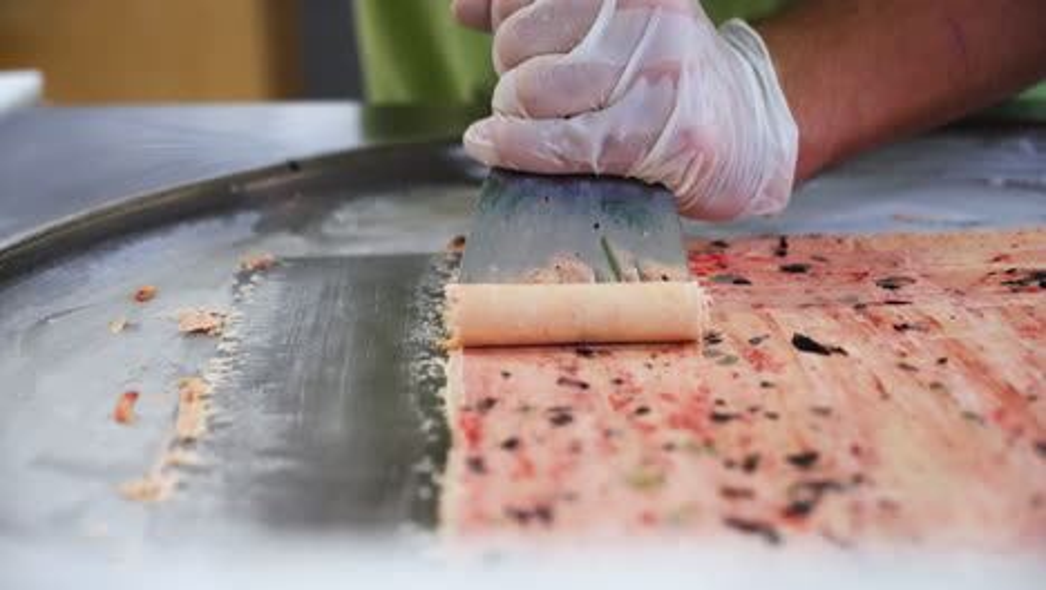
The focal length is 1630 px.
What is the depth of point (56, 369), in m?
0.694
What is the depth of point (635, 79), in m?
0.748
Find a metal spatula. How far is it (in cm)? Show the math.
Pixel: (573, 231)
Endpoints: (472, 229), (680, 233)
Apparent span = √((680 - 472)² + (233 - 229)²) = 208 px
Actual span ≈ 9.3 cm
Distance from the camera = focal length × actual span / apparent span = 1630 × 9.3 / 208 = 72.9 cm
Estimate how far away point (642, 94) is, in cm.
74.9
